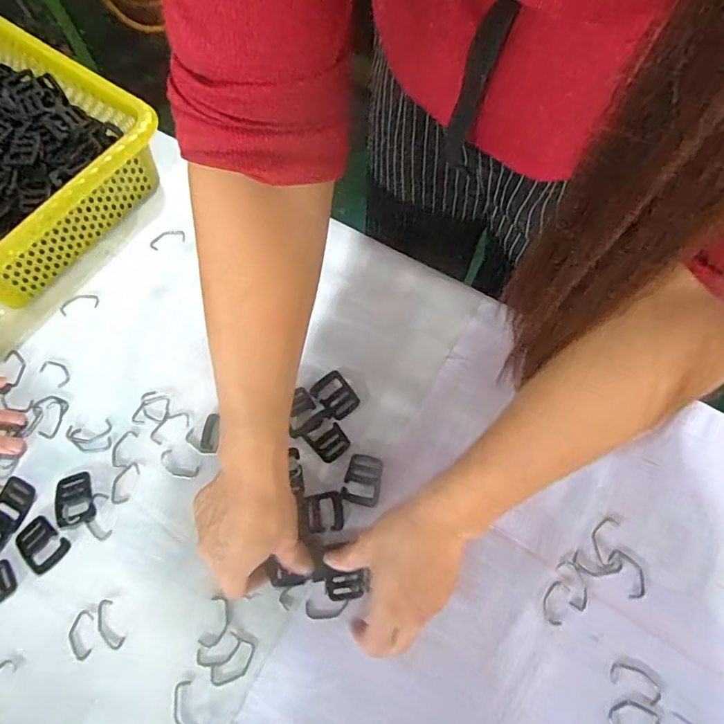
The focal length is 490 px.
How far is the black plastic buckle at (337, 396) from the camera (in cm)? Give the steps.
Edge pixels: (320, 379), (349, 414)
True size ≈ 4.3 cm
Size in the image = √((349 - 320)² + (414 - 379)²) = 45 px
Distance from the camera = focal length × true size / size in the image = 490 × 4.3 / 45 = 46.8 cm
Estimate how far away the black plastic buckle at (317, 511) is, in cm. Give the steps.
Edge pixels: (323, 492), (323, 532)
True size ≈ 3.4 cm
Size in the image = 532 - 492 = 40 px
Distance from the camera = focal length × true size / size in the image = 490 × 3.4 / 40 = 41.6 cm
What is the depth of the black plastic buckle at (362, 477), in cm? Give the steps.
Edge pixels: (369, 455), (357, 505)
True size ≈ 4.5 cm
Size in the image = √((369 - 357)² + (505 - 455)²) = 51 px
Distance from the camera = focal length × true size / size in the image = 490 × 4.5 / 51 = 43.2 cm
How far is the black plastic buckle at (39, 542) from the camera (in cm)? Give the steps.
Edge pixels: (24, 528), (58, 563)
True size ≈ 4.1 cm
Size in the image = √((58 - 24)² + (563 - 528)²) = 49 px
Distance from the camera = focal length × true size / size in the image = 490 × 4.1 / 49 = 41.0 cm
